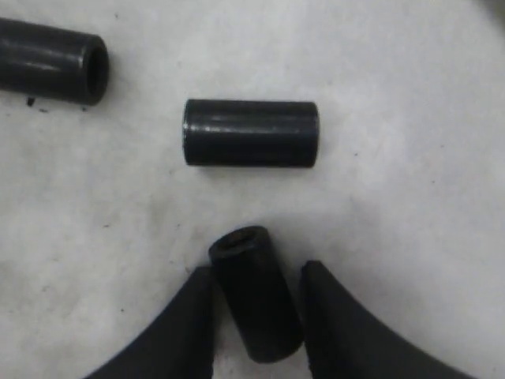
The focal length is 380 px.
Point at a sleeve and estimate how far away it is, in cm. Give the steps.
Position in the image: (256, 317)
Edges: (232, 232), (282, 358)
Size in the image = √((282 - 232)² + (358 - 232)²) = 136 px
Actual size ≈ 3.6 cm
Depth = focal length × actual size / size in the image = 380 × 3.6 / 136 = 10.1 cm
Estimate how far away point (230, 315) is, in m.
0.12
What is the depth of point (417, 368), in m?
0.06
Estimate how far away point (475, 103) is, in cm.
10.3
